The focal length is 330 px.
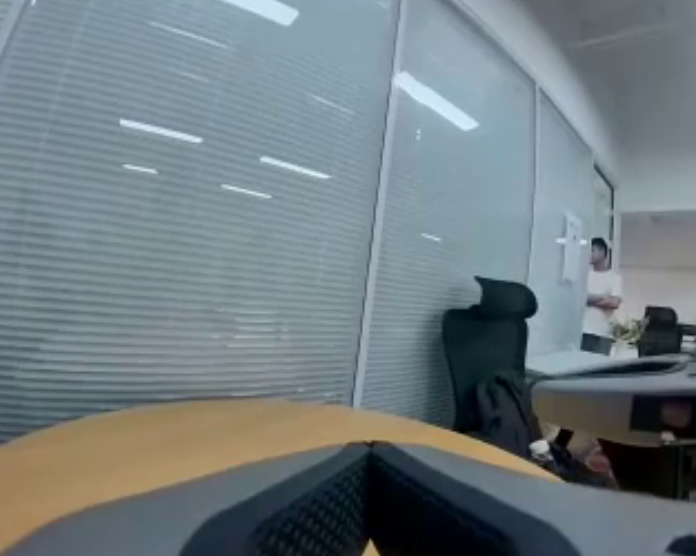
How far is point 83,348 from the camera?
641mm

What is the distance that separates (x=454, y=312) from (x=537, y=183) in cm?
104.4

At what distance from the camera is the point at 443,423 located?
1.314m

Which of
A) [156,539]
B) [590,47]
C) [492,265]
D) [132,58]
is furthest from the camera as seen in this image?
[590,47]

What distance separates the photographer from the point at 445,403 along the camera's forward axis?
131.2 centimetres

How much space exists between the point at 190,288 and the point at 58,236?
0.318 metres

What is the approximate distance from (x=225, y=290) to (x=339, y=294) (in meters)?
0.335

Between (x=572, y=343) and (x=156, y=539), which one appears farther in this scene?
(x=572, y=343)

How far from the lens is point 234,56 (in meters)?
0.777

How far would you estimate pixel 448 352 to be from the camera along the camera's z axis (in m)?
1.147

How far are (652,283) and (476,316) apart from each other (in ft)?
12.243

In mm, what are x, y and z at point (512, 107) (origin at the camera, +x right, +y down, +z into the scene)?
(835, -883, 1507)

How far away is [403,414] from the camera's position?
117.6cm

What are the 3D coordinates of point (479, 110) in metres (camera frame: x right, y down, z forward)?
(0.577, -0.754, 1.343)

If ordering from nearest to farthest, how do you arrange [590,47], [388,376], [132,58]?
1. [132,58]
2. [388,376]
3. [590,47]

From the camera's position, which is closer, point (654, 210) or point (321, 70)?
point (321, 70)

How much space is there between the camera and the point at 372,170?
1.042m

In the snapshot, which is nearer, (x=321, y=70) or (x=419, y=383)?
(x=321, y=70)

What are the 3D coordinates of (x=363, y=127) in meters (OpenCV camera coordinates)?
(0.046, -0.477, 1.013)

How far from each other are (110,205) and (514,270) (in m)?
1.634

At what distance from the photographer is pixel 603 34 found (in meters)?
1.998

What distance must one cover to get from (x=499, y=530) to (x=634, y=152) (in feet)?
13.304

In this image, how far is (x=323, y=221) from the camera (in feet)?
3.150
